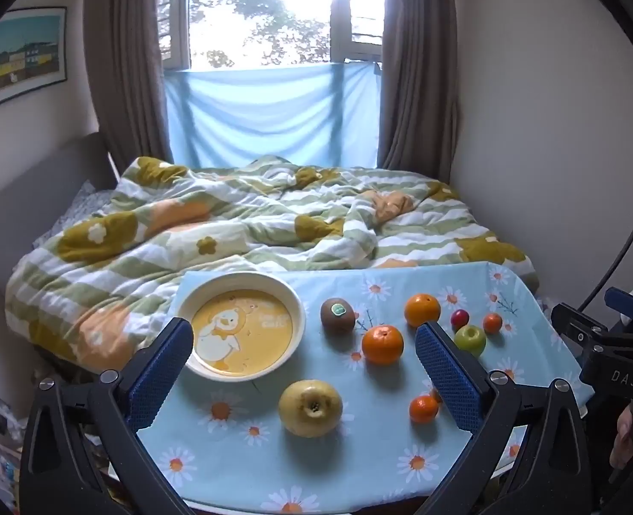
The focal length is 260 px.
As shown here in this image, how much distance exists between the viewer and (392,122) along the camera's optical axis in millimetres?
1317

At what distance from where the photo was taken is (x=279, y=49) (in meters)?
1.155

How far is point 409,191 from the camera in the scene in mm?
1090

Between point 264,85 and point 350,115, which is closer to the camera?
point 264,85

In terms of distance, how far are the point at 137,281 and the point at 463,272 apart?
0.880 meters

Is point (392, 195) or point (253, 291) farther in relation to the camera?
point (392, 195)

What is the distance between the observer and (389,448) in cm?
24.5

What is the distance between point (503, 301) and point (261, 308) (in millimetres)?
453

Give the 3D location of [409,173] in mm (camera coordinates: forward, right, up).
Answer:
(1375, 528, 470)

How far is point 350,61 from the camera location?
1206mm

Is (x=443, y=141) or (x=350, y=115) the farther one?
(x=350, y=115)

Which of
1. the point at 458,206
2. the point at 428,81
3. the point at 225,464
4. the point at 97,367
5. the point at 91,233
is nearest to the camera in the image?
the point at 225,464

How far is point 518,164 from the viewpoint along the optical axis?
80.7 centimetres

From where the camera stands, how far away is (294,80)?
125.8cm

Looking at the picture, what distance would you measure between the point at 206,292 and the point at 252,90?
1.344 m

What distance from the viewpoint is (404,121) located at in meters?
1.269

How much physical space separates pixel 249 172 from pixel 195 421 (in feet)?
3.865

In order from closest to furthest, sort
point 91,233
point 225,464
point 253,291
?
point 225,464 → point 253,291 → point 91,233

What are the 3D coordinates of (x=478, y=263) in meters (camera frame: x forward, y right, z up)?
(0.509, 0.360, -0.017)

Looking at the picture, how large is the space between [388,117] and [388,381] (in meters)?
1.397

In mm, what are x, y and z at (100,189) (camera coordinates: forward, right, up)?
(1101, -1243, 377)

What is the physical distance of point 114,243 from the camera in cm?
72.4

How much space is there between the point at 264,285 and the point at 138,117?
4.457ft
